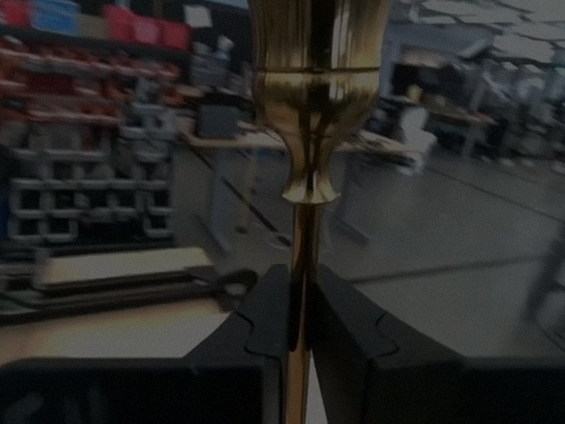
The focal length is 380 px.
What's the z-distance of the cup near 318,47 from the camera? Approx. 0.08 metres.
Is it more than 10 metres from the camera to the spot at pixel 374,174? No.
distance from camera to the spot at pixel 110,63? Approx. 1.86 metres.
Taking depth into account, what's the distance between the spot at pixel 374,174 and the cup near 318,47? Approx. 4.96 metres.
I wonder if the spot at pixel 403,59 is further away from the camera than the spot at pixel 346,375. Yes.
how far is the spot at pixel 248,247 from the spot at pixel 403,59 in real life Approx. 3.88 metres.
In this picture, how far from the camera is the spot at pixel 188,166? Approx. 4.04 metres.
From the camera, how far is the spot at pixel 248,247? Approx. 2.63 metres.
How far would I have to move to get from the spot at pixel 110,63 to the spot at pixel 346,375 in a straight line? Approx. 2.14 metres.
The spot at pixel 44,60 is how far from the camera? Approx. 1.73 metres.
